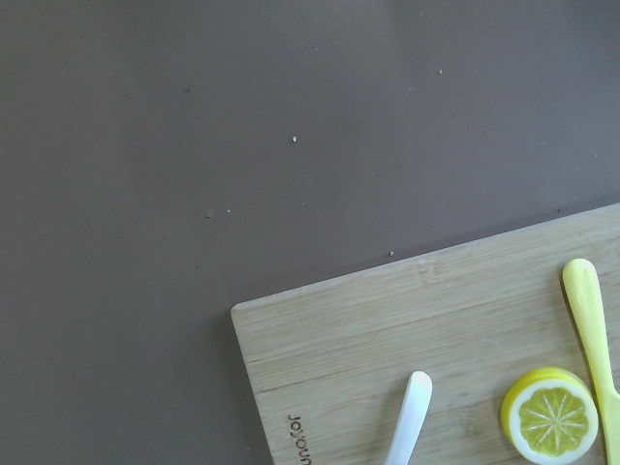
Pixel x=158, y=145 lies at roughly 0.336 m from the camera.
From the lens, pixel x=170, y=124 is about 0.334 m away.
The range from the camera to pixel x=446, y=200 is 0.323 m.
